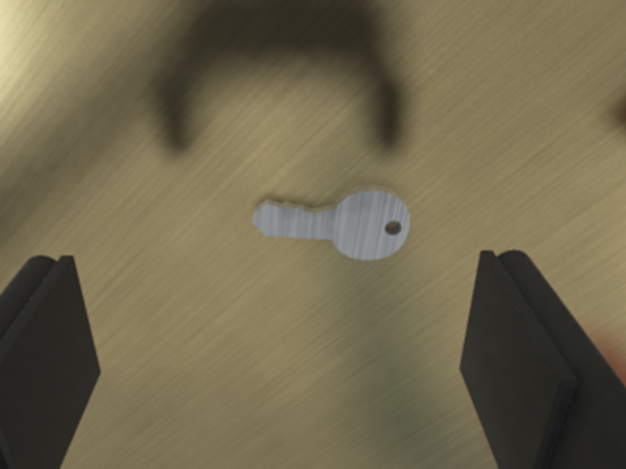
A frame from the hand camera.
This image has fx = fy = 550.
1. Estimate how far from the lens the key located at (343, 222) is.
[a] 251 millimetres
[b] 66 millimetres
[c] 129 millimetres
c
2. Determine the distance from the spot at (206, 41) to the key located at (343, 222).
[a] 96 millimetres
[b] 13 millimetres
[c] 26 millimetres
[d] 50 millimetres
d
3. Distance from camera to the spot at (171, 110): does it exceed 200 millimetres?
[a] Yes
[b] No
b
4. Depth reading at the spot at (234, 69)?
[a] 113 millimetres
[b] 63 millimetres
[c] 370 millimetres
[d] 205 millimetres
a
